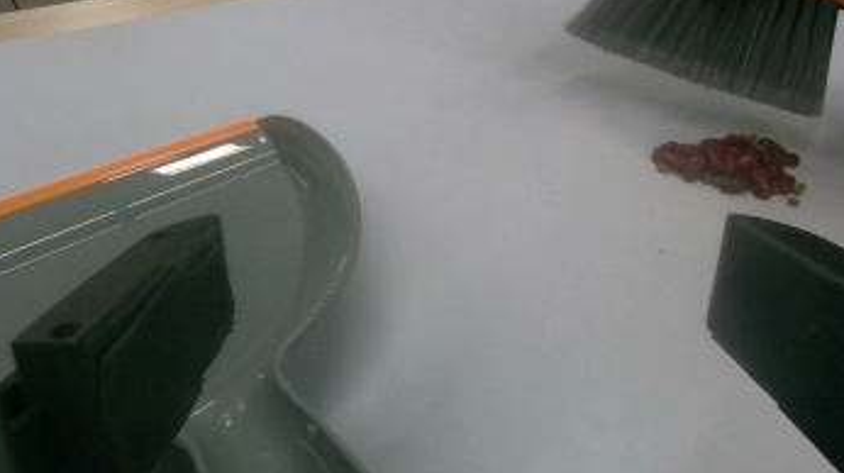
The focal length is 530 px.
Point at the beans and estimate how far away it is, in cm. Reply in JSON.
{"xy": [735, 162], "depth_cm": 27.8}
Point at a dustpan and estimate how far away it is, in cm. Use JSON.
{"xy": [81, 230], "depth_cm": 20.6}
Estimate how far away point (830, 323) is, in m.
0.068
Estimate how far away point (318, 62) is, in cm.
33.0
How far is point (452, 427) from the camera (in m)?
0.164
